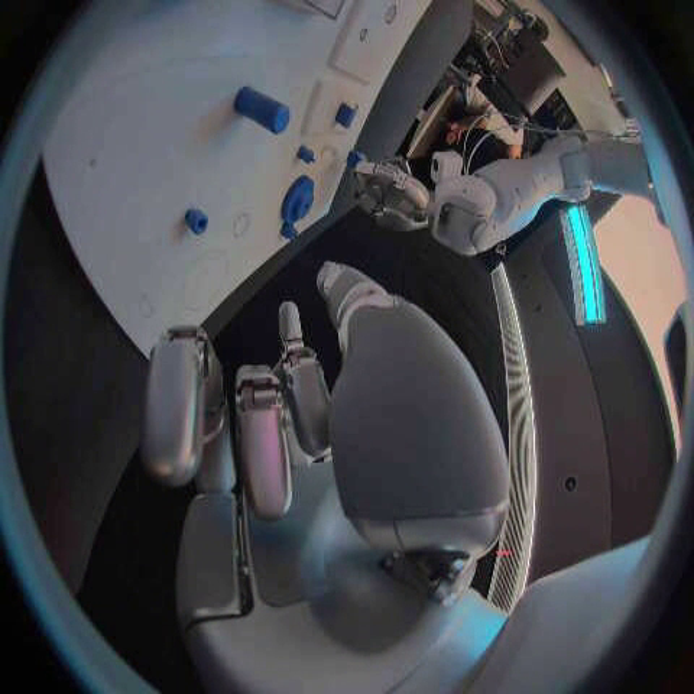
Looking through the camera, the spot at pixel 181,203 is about 9 cm away.
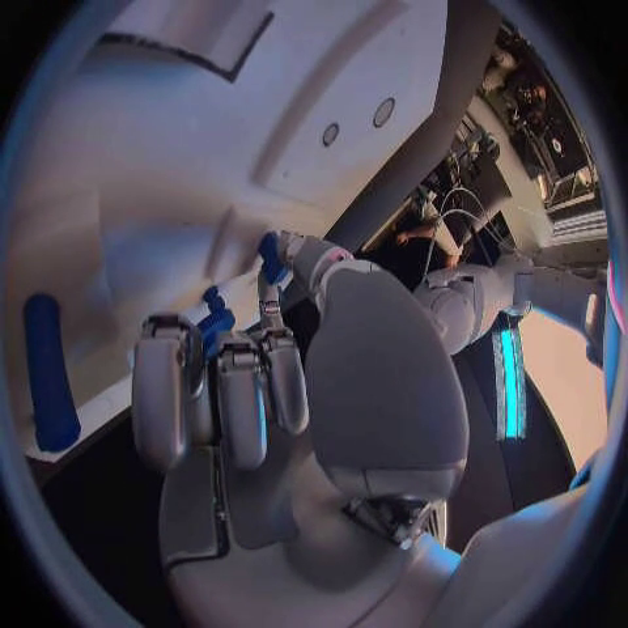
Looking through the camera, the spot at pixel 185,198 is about 6 cm away.
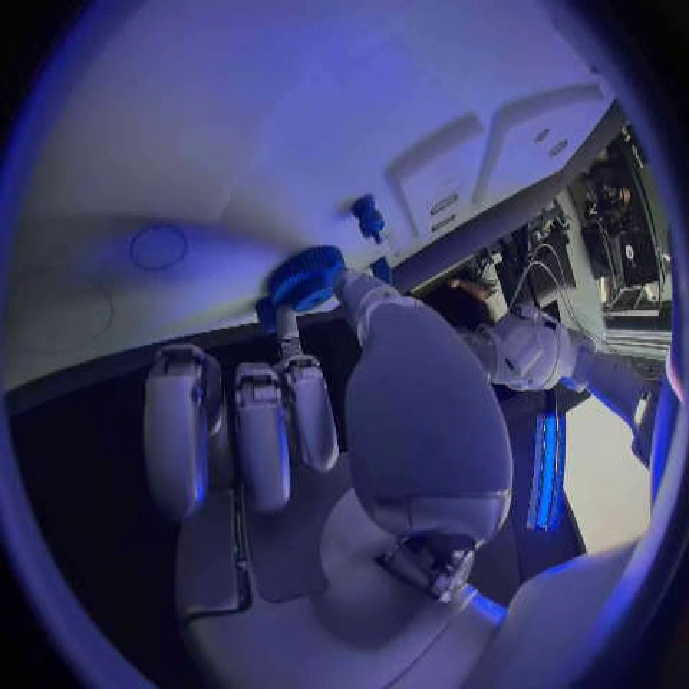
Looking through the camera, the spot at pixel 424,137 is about 6 cm away.
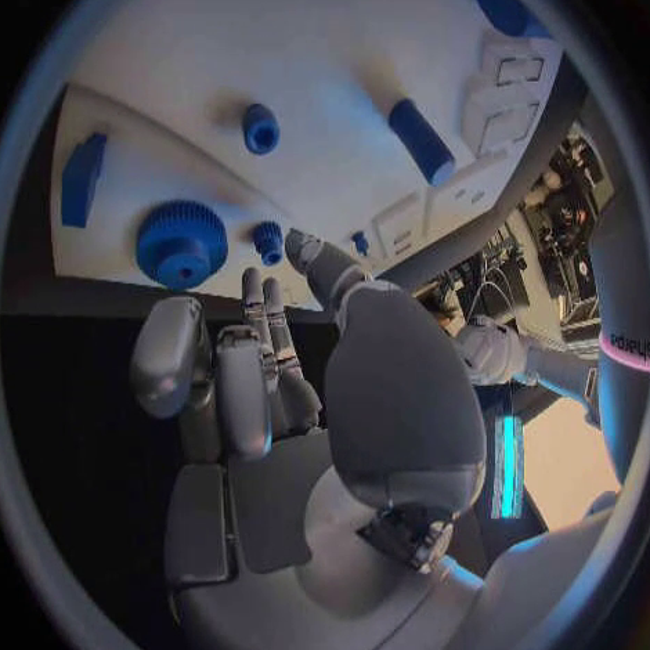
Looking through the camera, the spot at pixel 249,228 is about 12 cm away.
